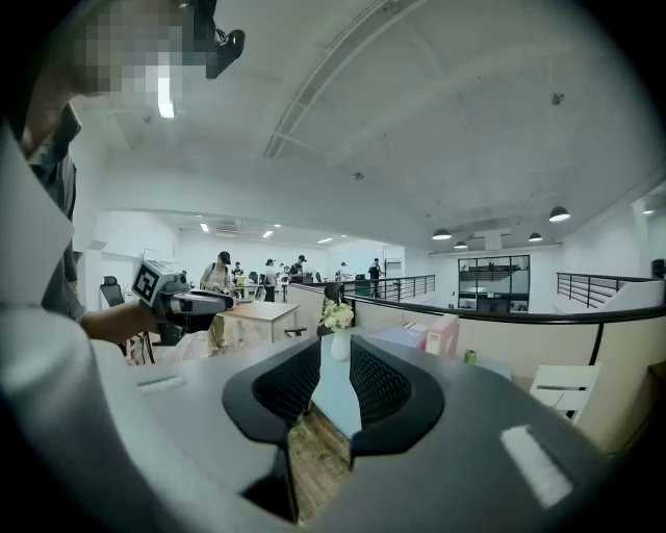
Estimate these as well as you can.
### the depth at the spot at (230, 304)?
Roughly 0.28 metres.

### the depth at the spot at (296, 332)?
Roughly 1.58 metres.

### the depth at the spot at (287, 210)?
Roughly 2.90 metres.

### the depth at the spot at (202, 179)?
Roughly 1.99 metres.

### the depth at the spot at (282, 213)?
Roughly 2.85 metres.

